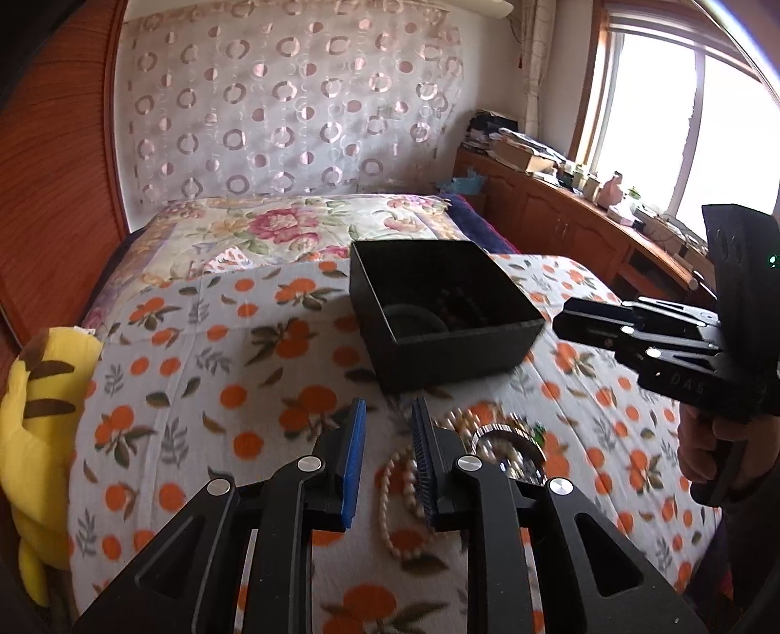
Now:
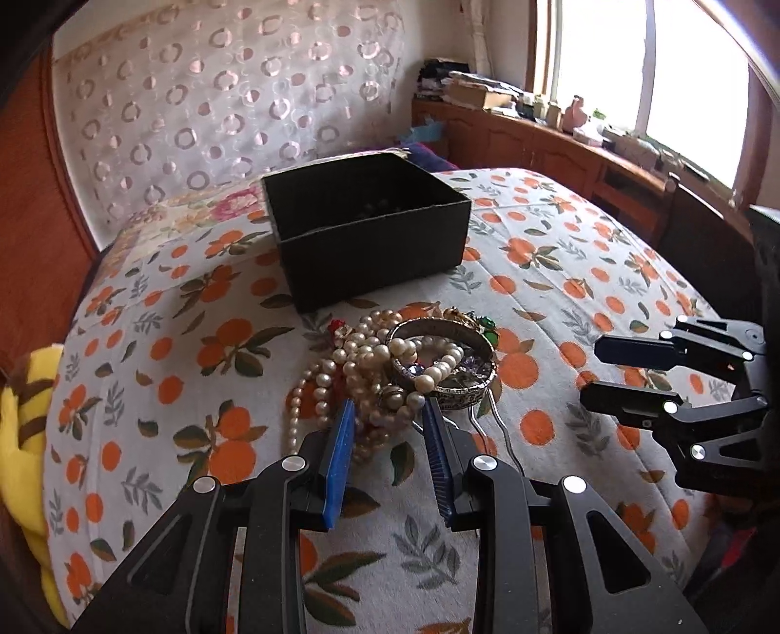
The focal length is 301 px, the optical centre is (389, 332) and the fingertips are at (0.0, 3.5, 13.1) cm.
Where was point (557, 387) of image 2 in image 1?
[581, 483]
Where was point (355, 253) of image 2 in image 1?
[450, 357]
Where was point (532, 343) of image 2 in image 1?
[567, 446]
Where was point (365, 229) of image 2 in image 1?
[462, 340]
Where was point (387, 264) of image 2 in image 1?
[469, 366]
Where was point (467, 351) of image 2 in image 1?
[524, 458]
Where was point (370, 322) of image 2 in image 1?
[454, 419]
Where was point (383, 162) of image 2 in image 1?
[465, 253]
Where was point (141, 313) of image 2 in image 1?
[204, 346]
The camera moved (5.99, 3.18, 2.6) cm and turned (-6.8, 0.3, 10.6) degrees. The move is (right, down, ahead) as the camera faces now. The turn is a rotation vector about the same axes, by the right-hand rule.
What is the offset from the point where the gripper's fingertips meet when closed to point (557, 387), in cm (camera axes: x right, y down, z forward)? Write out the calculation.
In image 1: (581, 483)
Lens distortion: too large to triangulate
Estimated depth ≈ 15.5 cm
Right of the camera ≈ 9.9 cm
Down from the camera ≈ 3.3 cm
From the fingertips = (right, down, depth) − fingertips = (9.9, 3.3, 15.5) − (0.0, 3.5, 13.1) = (9.9, -0.2, 2.4) cm
Between the fingers? no
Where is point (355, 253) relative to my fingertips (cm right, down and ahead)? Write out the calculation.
In image 1: (450, 357)
Lens distortion: small
With the camera's turn undone = (450, 357) rotated by (6.8, -0.3, -10.6) degrees = (449, 310)
Disparity in x = 449 − 355 = 94 px
Pixels from centre = 449 − 389 = 60 px
Depth = (focal length × move right − pixels from centre × move ahead) / disparity = (301 × 5.99 − 60 × 2.6) / 94 = (1802.99 − 156) / 94 = 1646.99 / 94 = 17.5 cm
Right of the camera = (x − centre x) × depth / focal length = (355 − 389) × 17.5 / 301 = -2.0 cm
Down from the camera = (y − centre y) × depth / focal length = (253 − 332) × 17.5 / 301 = -4.6 cm
From the fingertips = (right, down, depth) − fingertips = (-2.0, -4.6, 17.5) − (0.0, 3.5, 13.1) = (-2.0, -8.1, 4.4) cm
Between the fingers? no
